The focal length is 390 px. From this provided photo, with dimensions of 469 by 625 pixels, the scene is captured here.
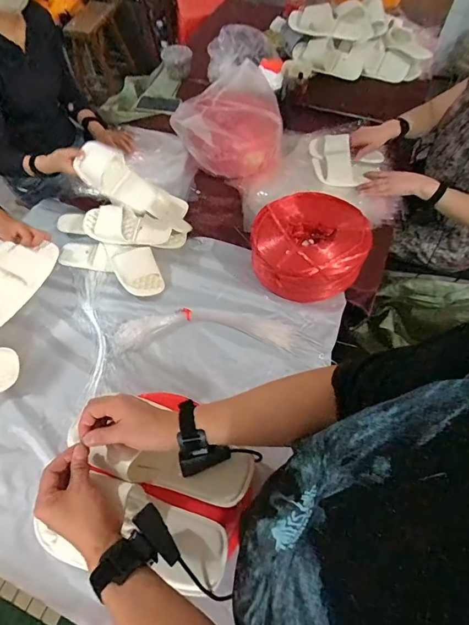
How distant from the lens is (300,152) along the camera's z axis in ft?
3.933

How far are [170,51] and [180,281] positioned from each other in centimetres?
111.1

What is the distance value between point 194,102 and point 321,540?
1.198 metres

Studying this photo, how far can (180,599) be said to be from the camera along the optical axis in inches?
16.11

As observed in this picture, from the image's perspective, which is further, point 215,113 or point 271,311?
point 215,113

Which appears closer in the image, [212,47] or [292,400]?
[292,400]

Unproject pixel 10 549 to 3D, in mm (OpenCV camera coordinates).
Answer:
(-413, 438, 718)

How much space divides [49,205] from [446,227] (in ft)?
3.867

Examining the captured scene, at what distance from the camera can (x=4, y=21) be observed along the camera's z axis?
1109 millimetres

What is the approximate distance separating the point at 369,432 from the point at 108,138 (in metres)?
1.450

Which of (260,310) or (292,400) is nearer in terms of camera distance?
(292,400)

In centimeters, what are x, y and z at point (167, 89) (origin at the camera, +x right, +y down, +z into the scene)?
(-27.4, -91.2, 159.5)

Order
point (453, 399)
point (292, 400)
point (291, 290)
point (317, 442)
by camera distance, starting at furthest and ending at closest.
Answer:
point (291, 290) > point (292, 400) > point (317, 442) > point (453, 399)

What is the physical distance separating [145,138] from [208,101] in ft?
1.046

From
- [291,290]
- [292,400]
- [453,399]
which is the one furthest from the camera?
[291,290]

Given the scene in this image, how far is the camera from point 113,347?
932 millimetres

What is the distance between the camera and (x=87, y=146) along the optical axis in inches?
40.67

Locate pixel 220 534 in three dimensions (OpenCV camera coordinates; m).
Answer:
(-0.018, 0.288, 0.504)

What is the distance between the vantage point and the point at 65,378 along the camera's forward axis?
899 mm

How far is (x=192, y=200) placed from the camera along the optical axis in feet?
4.058

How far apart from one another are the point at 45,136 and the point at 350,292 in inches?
44.25

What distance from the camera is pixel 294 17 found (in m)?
1.470

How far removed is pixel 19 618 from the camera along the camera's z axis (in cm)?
67.8
